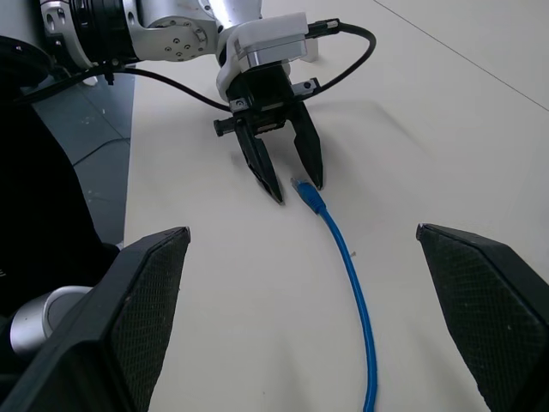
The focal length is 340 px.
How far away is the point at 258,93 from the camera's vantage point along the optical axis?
0.261 metres

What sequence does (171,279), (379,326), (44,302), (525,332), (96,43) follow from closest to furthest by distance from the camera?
(525,332) → (171,279) → (379,326) → (96,43) → (44,302)

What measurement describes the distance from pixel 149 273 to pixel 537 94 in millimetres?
390

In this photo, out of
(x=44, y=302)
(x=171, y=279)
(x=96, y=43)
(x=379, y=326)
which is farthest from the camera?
(x=44, y=302)

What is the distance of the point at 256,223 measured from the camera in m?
0.264

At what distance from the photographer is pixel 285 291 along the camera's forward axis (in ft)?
0.736

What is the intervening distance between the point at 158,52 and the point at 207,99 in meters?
0.076

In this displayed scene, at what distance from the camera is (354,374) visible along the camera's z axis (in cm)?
18.7

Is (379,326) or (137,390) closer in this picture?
(137,390)

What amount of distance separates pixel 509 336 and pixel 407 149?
0.253 m

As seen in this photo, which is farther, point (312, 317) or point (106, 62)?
point (106, 62)

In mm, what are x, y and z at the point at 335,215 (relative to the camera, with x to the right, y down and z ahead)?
(50, 8, 258)

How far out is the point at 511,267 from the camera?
0.228ft

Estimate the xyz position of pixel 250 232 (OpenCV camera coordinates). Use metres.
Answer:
(-0.015, 0.020, 0.259)

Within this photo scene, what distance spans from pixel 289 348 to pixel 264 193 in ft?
0.418

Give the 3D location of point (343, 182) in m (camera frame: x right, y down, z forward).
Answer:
(0.061, -0.019, 0.279)

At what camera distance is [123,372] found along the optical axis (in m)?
0.060

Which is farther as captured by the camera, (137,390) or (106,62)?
(106,62)

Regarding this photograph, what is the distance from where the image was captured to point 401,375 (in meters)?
0.182

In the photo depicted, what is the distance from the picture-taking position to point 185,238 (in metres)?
0.100

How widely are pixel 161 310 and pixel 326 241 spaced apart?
17.9 centimetres

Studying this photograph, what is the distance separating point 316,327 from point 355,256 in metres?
0.057

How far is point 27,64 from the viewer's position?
257 millimetres
